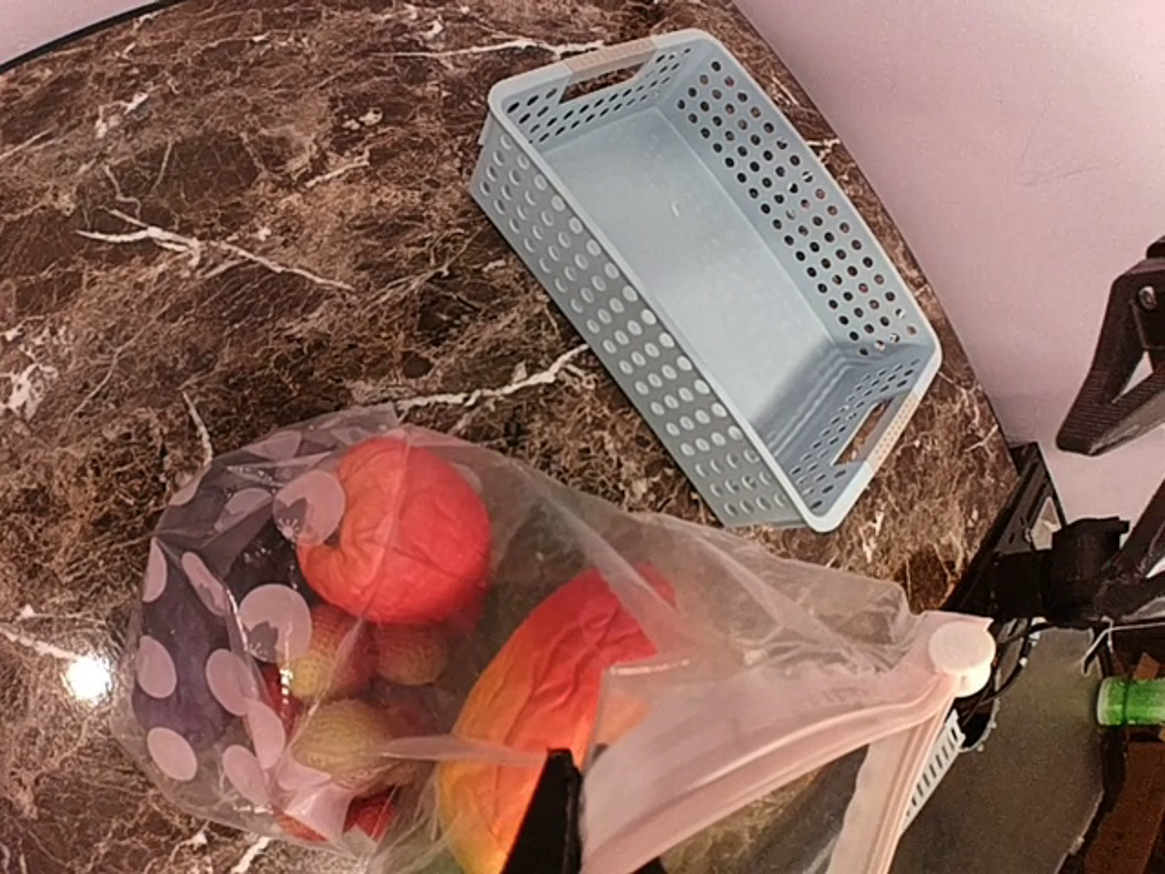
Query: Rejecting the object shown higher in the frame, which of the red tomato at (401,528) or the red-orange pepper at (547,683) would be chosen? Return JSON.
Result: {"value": "the red-orange pepper"}
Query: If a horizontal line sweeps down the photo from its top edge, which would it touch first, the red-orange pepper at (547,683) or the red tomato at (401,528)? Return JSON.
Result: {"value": "the red tomato"}
